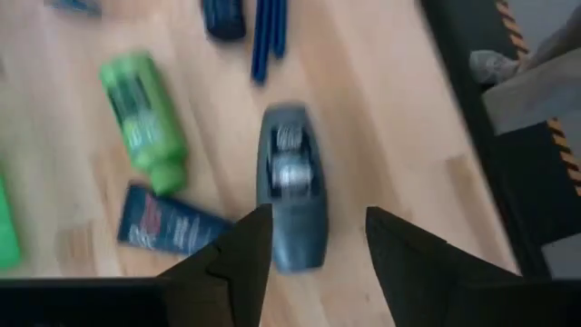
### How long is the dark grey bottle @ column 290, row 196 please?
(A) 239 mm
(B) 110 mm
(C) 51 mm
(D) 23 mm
(B) 110 mm

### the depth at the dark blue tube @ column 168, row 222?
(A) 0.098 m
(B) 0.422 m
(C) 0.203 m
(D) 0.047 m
(C) 0.203 m

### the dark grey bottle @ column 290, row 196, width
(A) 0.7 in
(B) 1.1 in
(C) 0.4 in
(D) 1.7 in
(D) 1.7 in

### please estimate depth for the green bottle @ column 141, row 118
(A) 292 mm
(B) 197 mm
(B) 197 mm

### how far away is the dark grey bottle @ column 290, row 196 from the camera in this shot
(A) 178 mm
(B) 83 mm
(A) 178 mm

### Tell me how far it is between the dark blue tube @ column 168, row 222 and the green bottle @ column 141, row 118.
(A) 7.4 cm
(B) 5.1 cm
(A) 7.4 cm

